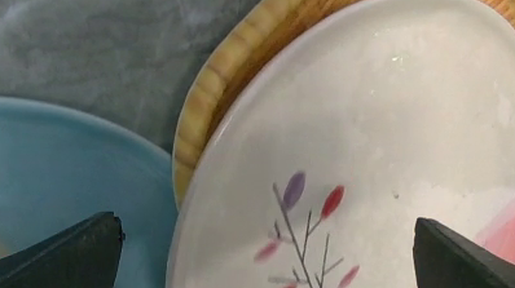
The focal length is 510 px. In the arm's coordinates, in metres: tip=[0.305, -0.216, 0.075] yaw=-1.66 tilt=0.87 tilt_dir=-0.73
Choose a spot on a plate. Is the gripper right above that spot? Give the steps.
Plate: pixel (401, 113)
Going straight down, the gripper lands at: (219, 202)
Offset right in the image ≈ 0.087 m
Offset up in the image ≈ 0.026 m
Image right, in the arm's axes = (cos(yaw), sin(yaw)) = (cos(-1.66), sin(-1.66)) = (-0.089, -0.996)
Image up, in the arm's axes = (-sin(yaw), cos(yaw)) = (0.996, -0.089)
Move = offset right * image right + offset up * image up = 0.087 * (-0.089, -0.996) + 0.026 * (0.996, -0.089) = (0.018, -0.089) m
New position = tip + move = (0.305, -0.216) + (0.018, -0.089) = (0.323, -0.305) m
Distance to move = sqrt(0.018^2 + (-0.089)^2) = 0.091 m
Lined up (within 0.02 m)? 0.091 >= 0.02, so no
